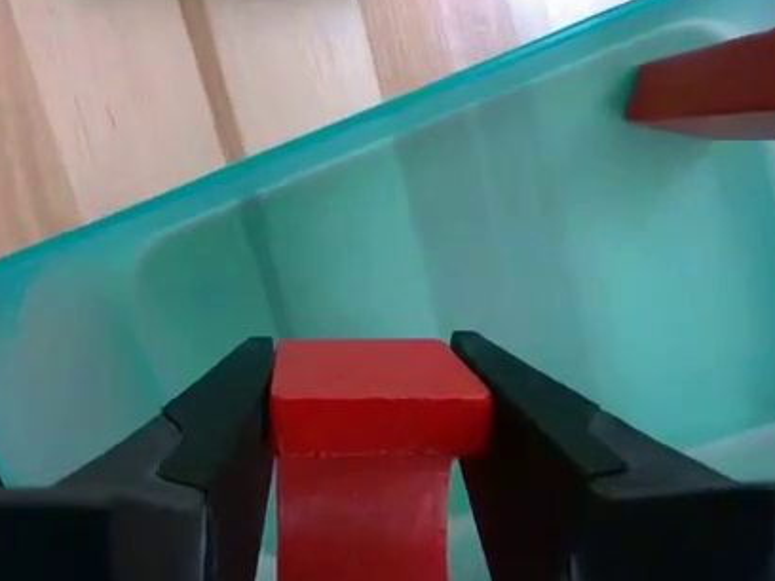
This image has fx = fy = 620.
You point straight at the green tray at (x=439, y=236) after moving 2.6 centimetres right and 0.4 centimetres up.
The green tray at (x=439, y=236) lies ahead of the gripper tips, along the gripper axis, by 5.6 centimetres.
